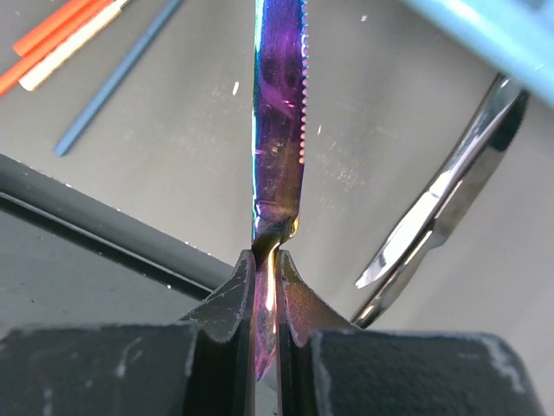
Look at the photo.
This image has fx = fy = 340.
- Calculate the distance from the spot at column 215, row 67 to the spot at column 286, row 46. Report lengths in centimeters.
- Around 11.4 cm.
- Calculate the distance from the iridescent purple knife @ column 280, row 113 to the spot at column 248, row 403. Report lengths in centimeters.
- Around 9.4 cm.
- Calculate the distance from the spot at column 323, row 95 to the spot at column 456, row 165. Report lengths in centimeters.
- Around 10.8 cm.
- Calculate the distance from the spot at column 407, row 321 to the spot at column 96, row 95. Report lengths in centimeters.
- Around 29.3 cm.
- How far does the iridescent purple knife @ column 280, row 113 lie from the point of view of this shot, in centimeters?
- Around 12.4 cm.
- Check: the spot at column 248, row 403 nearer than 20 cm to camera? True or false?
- True.
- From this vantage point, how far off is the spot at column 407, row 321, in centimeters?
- Around 28.8 cm.
